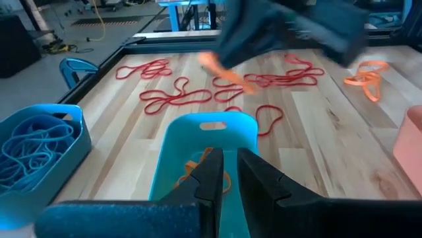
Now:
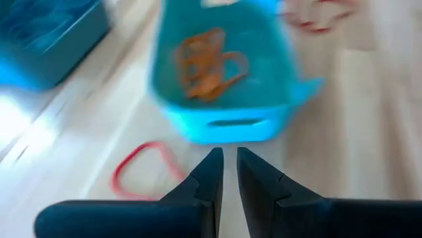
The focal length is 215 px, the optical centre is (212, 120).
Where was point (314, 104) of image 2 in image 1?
hidden
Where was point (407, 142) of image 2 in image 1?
hidden
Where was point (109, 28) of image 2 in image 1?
[89, 149]
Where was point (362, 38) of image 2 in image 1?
[294, 136]
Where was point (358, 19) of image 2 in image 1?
[288, 120]
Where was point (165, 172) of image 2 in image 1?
out of view
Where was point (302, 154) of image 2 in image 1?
out of view
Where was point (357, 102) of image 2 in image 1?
hidden
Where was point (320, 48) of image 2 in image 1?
[265, 149]
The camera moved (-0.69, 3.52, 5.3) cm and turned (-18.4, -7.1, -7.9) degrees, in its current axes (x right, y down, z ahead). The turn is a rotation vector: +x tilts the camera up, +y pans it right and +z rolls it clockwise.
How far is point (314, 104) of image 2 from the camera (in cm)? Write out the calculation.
In image 1: hidden, so can't triangulate
Depth by eye ≈ 18.6 cm
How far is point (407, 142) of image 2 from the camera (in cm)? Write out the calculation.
In image 1: hidden, so can't triangulate
Depth by eye ≈ 16.2 cm
